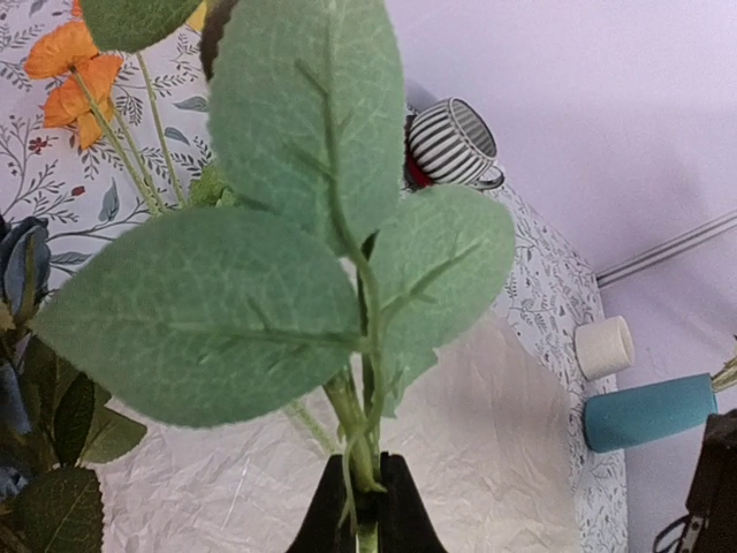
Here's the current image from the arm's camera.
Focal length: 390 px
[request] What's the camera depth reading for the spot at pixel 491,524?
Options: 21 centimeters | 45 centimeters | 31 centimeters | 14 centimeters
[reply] 31 centimeters
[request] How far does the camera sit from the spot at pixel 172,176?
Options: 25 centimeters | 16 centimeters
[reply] 25 centimeters
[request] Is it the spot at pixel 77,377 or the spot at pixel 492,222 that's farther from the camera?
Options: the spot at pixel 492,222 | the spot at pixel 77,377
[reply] the spot at pixel 77,377
